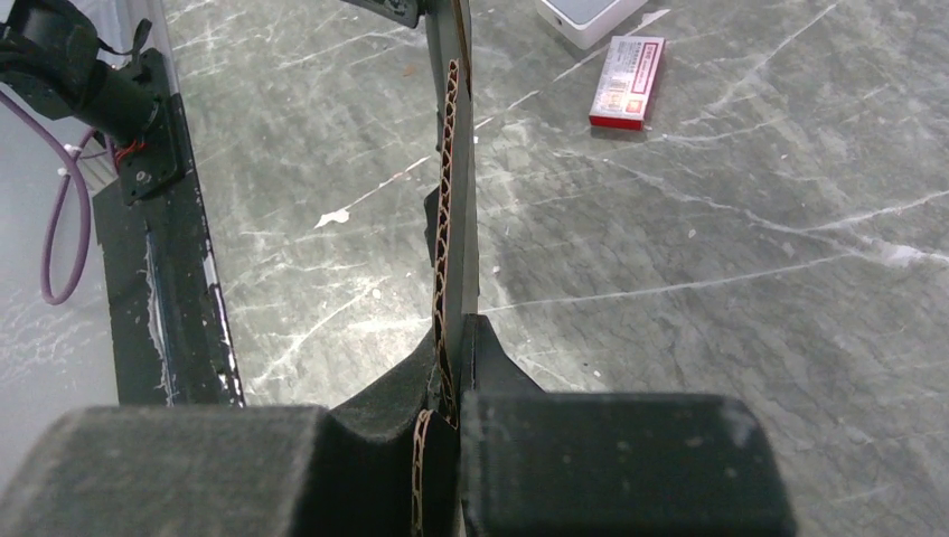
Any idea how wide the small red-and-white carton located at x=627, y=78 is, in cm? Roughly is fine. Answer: roughly 4 centimeters
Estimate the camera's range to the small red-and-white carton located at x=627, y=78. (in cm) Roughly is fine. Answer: roughly 34 centimeters
